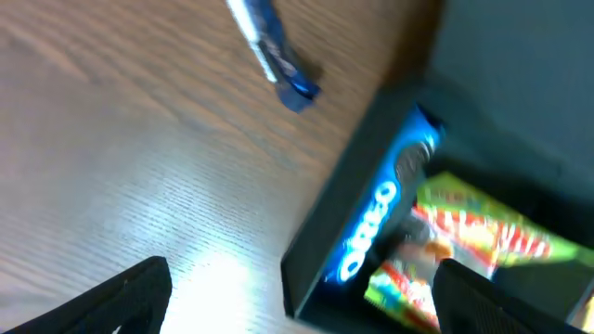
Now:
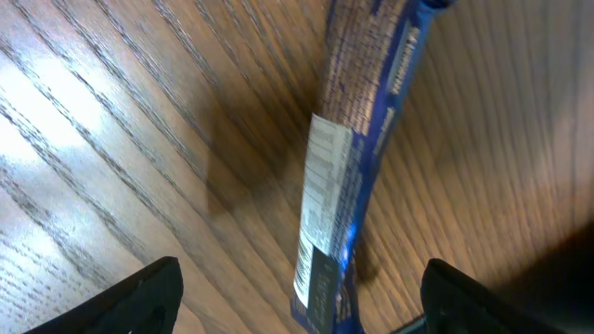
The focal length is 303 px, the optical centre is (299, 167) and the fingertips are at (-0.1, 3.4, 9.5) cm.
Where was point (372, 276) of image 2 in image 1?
[321, 73]
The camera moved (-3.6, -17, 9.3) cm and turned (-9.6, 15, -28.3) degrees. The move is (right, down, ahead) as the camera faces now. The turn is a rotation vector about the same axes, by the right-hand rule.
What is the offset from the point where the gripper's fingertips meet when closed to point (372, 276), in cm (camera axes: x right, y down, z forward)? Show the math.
Match in image 1: (321, 73)
Lens distortion: small
Corrected for the turn = (321, 73) rotated by (9.6, -15, 28.3) degrees = (301, 20)
Shift in y = 20 - 276 = -256 px
Pixels from centre = 20 - 167 = -147 px
Depth = (focal length * move down - pixels from centre * move ahead) / shift = (303 * (-17) - (-147) * 9.3) / (-256) = (-5151 - (-1367.1)) / (-256) = -3783.9 / (-256) = 14.8 cm
Right of the camera = (x - centre x) * depth / focal length = (372 - 299) * 14.8 / 303 = 3.6 cm
Down from the camera = (y - centre y) * depth / focal length = (276 - 167) * 14.8 / 303 = 5.3 cm
Offset = (right, down, depth) - fingertips = (3.6, 5.3, 14.8) - (-0.1, 3.4, 9.5) = (3.7, 1.9, 5.3) cm
Between the fingers? no
